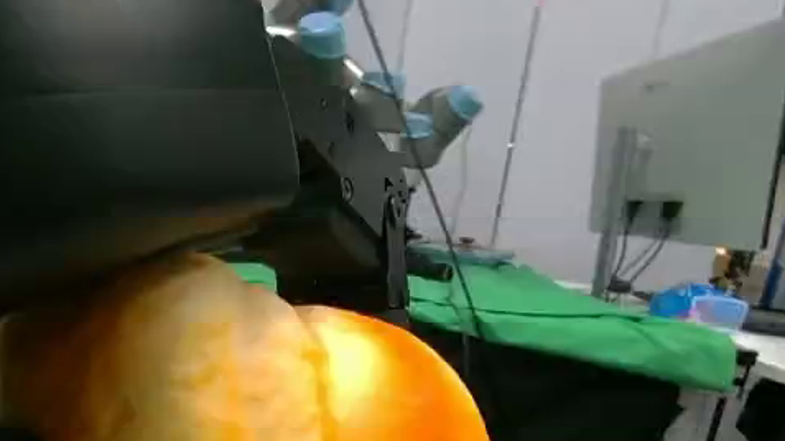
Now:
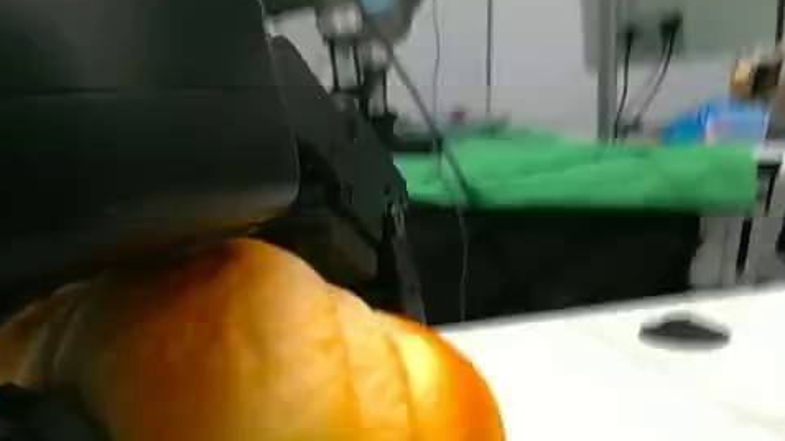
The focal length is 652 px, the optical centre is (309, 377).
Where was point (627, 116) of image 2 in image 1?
[622, 278]
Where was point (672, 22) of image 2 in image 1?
[673, 204]
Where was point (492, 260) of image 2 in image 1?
[486, 390]
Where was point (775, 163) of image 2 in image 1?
[754, 352]
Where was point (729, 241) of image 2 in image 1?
[702, 420]
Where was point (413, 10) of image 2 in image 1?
[446, 143]
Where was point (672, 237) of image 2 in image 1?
[651, 407]
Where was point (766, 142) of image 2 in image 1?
[742, 330]
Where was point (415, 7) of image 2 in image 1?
[448, 142]
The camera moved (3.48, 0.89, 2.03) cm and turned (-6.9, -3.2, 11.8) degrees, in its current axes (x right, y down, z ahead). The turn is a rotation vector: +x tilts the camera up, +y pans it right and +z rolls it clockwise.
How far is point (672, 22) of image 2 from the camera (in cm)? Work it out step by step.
Match in image 1: (673, 204)
Lens distortion: too large to triangulate
Depth by eye ≈ 113.8 cm
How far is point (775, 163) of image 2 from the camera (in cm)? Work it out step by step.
Match in image 1: (754, 352)
Lens distortion: too large to triangulate
Depth by eye ≈ 74.8 cm
